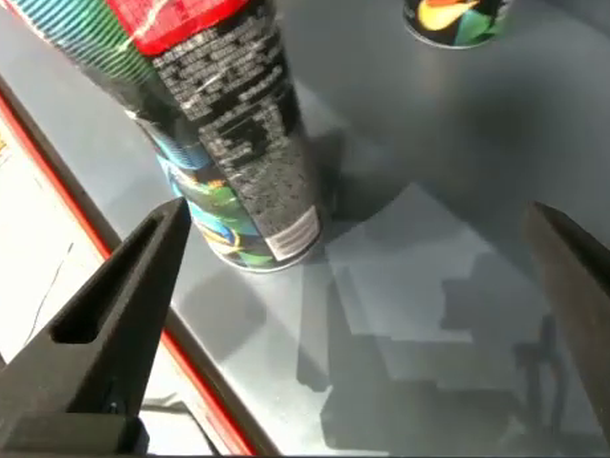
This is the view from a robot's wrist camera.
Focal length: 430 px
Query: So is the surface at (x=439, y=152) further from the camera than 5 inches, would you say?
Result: yes
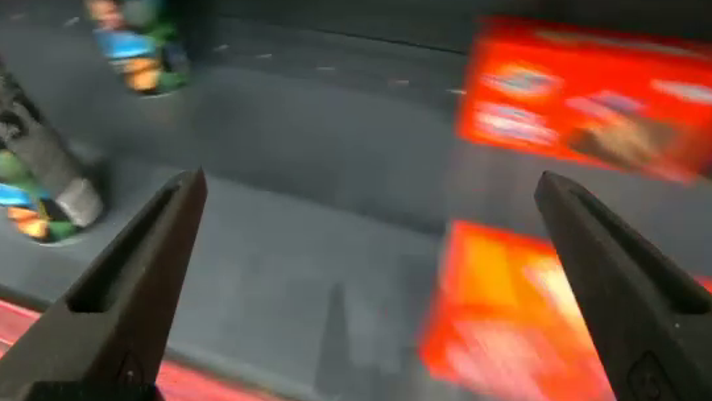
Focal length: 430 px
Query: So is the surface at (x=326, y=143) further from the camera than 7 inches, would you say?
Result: yes
